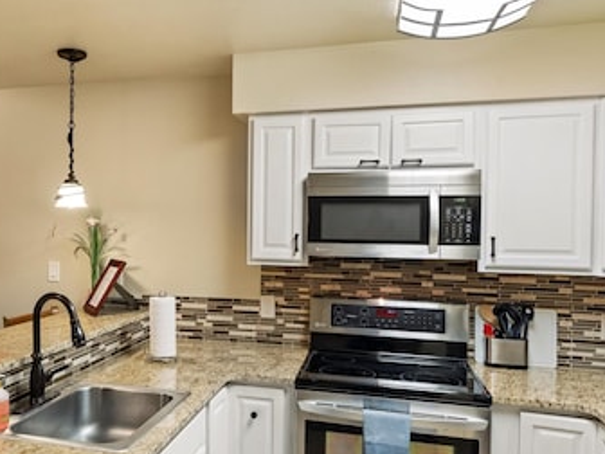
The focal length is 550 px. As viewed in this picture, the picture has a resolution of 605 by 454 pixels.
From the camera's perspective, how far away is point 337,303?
9.50ft

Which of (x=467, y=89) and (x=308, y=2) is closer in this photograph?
(x=308, y=2)

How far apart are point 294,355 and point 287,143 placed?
107 cm

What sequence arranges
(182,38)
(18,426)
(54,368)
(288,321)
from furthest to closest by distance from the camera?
(288,321)
(182,38)
(54,368)
(18,426)

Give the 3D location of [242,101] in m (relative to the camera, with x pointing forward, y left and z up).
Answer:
(2.73, 0.31, 0.62)

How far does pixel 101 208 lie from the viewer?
3.22 m

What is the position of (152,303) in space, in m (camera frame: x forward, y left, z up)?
(2.47, 0.71, -0.36)

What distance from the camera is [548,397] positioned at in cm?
232

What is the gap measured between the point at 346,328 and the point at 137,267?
1270mm

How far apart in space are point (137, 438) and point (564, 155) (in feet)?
6.86

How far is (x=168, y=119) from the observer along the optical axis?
316 centimetres

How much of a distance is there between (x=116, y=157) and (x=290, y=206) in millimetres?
1225

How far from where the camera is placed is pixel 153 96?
10.4ft

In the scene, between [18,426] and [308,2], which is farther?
[308,2]

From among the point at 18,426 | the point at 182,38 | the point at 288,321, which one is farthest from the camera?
the point at 288,321

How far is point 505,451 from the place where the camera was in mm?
2314

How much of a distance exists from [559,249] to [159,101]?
7.16 feet

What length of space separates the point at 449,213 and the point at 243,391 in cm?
121

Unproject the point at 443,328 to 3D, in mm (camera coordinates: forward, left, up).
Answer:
(2825, -662, -498)

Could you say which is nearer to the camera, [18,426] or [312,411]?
[18,426]

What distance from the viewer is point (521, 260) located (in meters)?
2.60

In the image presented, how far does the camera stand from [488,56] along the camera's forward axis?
2.62 meters

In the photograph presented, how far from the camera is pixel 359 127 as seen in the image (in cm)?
269
